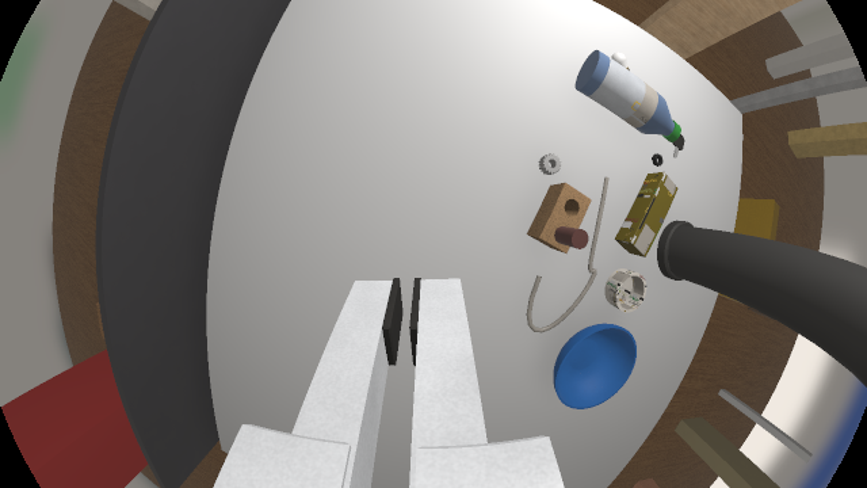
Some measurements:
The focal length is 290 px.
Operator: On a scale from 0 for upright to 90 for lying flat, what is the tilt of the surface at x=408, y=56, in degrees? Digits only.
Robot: 90
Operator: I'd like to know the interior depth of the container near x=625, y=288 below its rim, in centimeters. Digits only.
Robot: 2.6
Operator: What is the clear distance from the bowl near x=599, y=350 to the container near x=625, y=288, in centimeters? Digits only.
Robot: 2.0
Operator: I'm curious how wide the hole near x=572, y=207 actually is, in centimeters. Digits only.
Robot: 1.9
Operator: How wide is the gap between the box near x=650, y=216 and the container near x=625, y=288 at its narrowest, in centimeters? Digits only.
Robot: 2.2
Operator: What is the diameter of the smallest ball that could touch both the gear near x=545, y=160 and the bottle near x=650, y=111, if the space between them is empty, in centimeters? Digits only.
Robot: 9.3
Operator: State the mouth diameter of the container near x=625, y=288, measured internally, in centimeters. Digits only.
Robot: 4.6
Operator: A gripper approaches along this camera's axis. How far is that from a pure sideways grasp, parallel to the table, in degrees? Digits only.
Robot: 83
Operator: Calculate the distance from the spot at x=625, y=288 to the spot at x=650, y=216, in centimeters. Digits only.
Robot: 10.7
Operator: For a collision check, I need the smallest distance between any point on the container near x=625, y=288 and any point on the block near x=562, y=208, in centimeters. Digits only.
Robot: 9.9
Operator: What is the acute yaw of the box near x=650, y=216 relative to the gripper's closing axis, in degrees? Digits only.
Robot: 55
